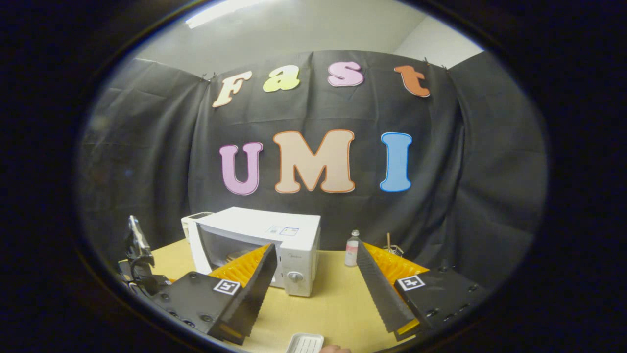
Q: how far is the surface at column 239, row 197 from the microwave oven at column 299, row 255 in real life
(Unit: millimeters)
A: Close to 576 mm.
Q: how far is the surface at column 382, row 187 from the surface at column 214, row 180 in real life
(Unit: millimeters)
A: Close to 916 mm.
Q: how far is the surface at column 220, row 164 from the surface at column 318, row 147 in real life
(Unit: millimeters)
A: Close to 574 mm.
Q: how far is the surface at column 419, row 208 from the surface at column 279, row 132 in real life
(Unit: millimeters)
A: Close to 812 mm.
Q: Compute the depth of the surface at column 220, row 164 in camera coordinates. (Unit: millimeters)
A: Looks like 783 mm.
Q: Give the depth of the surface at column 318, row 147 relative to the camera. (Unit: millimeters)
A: The surface at column 318, row 147 sits about 694 mm away.
